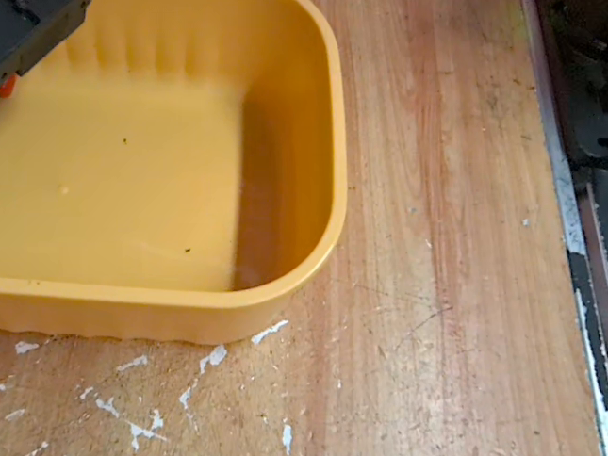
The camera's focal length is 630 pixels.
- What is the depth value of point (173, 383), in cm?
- ~26.3 cm
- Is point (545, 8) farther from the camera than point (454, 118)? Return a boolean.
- true
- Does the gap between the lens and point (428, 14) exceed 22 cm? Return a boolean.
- true
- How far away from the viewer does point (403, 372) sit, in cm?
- ~28.8 cm
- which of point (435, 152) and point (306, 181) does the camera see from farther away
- point (435, 152)
